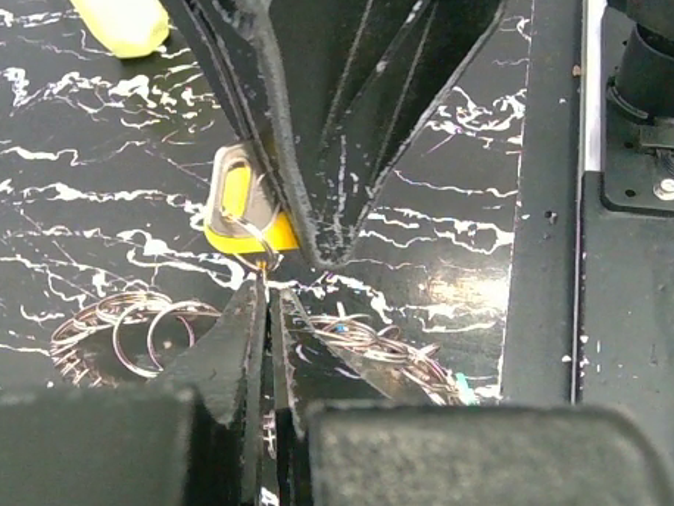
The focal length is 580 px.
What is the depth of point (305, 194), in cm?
13.6
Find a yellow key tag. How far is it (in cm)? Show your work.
Location: (239, 194)
Edges: (205, 229), (268, 192)
Size in pixels = √((268 - 205)² + (229 - 192)²) = 73 px
Real size ≈ 1.8 cm
Depth = focal length · real size / size in pixels = 580 · 1.8 / 73 = 14.3 cm
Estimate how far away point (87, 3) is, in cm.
50.3
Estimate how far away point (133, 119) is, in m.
0.520
